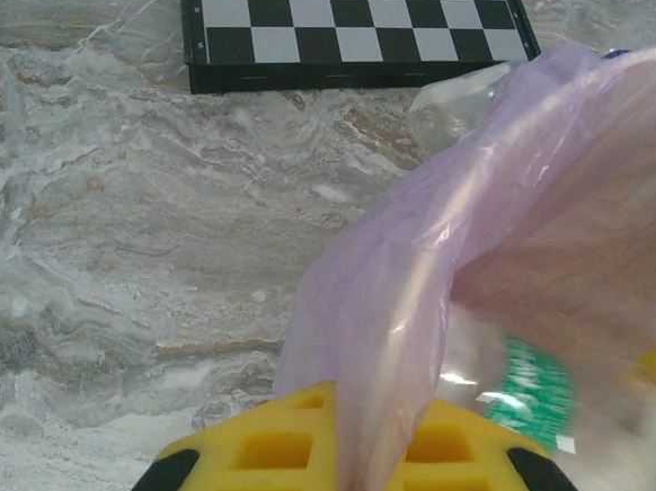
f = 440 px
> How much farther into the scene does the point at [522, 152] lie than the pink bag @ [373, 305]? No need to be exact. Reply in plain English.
About 21 millimetres further away.
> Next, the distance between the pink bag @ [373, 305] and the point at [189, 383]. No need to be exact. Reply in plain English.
Just about 305 millimetres.
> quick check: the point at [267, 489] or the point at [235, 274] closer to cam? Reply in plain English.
The point at [267, 489] is closer.
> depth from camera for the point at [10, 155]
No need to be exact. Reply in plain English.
It's 372 millimetres away.
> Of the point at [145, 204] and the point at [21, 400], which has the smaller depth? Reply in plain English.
the point at [21, 400]
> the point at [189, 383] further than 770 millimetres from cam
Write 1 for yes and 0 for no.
0
